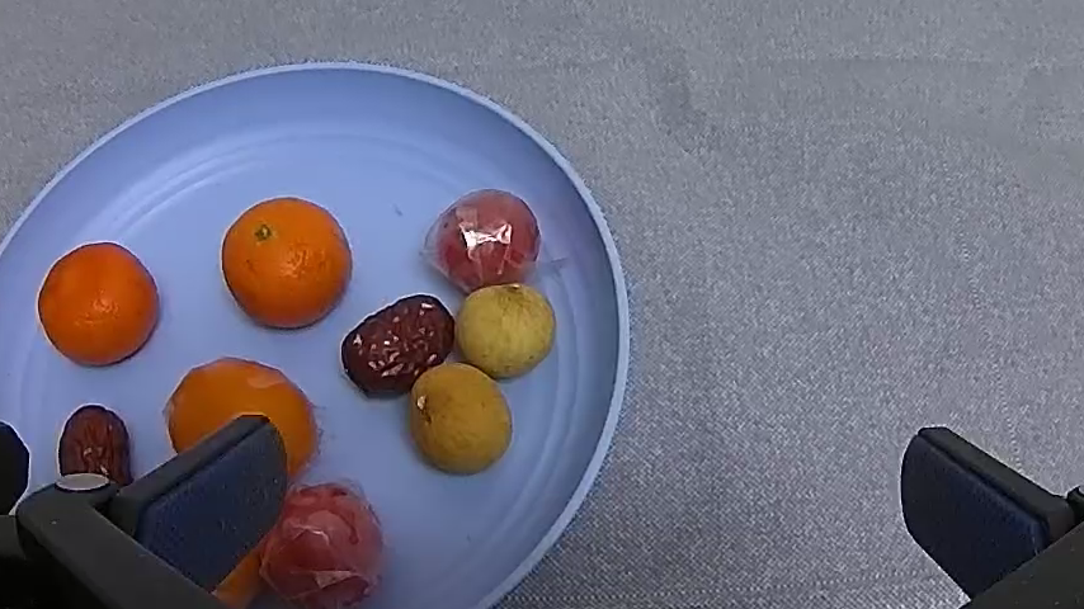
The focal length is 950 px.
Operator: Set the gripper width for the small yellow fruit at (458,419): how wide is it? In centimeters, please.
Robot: 2.5 cm
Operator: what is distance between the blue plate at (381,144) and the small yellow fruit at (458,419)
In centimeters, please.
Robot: 10.8 cm
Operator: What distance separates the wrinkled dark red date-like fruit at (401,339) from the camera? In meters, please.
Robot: 0.251 m
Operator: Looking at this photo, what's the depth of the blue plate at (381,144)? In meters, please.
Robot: 0.303 m
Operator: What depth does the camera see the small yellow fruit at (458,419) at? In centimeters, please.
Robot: 23.3 cm
